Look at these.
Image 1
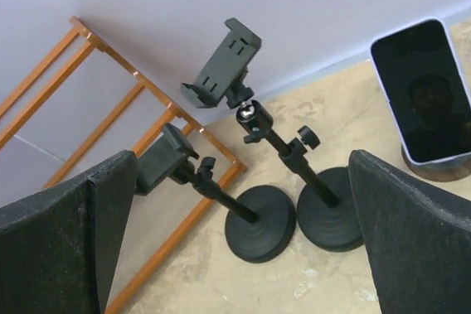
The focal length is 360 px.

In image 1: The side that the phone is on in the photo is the right.
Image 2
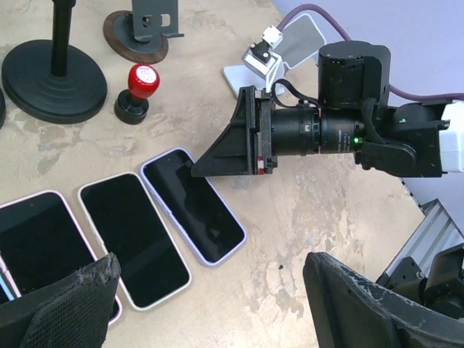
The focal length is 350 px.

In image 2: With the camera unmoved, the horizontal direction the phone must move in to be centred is right.
